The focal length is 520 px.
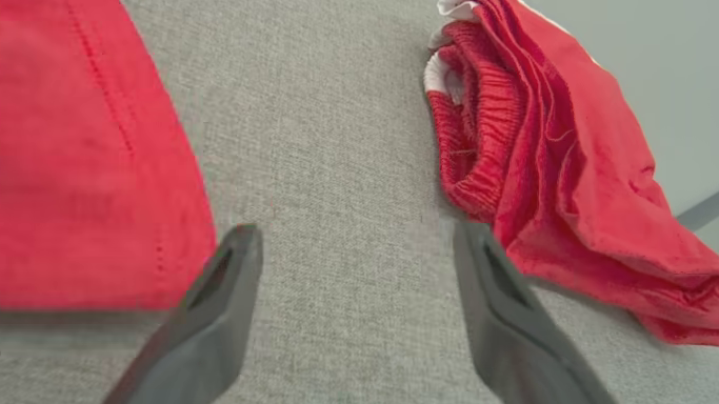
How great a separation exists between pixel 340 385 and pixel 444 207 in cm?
9.3

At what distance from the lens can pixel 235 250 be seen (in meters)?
0.098

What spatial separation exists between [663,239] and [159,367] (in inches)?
8.97

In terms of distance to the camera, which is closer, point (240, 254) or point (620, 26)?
point (240, 254)

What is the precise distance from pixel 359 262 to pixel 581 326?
0.108 m

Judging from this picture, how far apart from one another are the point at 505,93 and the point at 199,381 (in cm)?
17.6

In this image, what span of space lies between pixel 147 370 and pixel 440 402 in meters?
0.118

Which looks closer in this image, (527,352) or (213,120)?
(527,352)

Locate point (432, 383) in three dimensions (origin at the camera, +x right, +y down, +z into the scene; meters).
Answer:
(0.023, 0.059, 0.171)

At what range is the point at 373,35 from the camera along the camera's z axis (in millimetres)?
270

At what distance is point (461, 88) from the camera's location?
264mm

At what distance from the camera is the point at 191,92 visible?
0.182m

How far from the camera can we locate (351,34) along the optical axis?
25.9cm

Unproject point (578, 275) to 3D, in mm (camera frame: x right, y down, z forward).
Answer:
(90, 30, 219)

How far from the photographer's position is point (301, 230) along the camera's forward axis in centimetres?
17.5

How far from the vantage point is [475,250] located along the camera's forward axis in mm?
97

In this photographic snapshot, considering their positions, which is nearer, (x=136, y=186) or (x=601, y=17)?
(x=136, y=186)

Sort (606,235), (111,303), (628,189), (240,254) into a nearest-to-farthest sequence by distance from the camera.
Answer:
(240,254) → (111,303) → (606,235) → (628,189)

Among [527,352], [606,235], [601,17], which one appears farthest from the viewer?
[601,17]

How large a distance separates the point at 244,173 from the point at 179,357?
4.12 inches

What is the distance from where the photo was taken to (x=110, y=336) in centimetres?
12.8

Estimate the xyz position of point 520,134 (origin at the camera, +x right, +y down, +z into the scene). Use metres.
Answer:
(0.063, -0.026, 0.205)

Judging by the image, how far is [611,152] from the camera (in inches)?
9.27
